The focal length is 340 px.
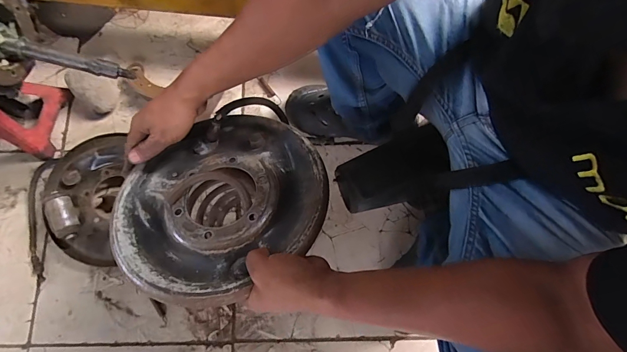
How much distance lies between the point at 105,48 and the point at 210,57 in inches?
23.52

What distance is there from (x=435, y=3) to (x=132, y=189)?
45.5 cm

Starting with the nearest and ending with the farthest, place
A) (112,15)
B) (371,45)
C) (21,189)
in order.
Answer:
(371,45) → (21,189) → (112,15)

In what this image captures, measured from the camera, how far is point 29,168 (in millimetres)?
764

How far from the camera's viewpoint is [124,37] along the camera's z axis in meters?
0.841

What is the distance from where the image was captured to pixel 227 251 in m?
0.405

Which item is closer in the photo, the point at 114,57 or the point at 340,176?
the point at 340,176

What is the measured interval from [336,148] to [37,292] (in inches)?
27.01

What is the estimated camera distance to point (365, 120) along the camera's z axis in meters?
0.653

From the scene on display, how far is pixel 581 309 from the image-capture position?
0.254 metres

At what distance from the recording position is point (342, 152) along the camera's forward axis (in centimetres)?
76.9

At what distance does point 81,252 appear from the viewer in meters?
0.681

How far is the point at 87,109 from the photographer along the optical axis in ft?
2.624

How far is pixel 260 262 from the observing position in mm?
354

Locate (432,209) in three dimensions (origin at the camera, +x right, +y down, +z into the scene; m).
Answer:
(0.248, 0.071, 0.715)

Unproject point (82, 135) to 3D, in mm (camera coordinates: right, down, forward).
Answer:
(-532, -93, 789)

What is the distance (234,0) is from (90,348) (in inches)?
29.42

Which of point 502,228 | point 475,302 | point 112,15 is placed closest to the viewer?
point 475,302

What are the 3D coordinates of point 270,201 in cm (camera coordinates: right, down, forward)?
(-5.5, 3.3, 43.7)

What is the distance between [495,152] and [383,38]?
7.94 inches

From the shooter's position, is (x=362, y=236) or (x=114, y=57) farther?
(x=114, y=57)

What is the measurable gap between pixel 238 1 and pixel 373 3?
0.441 metres

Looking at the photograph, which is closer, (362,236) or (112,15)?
(362,236)
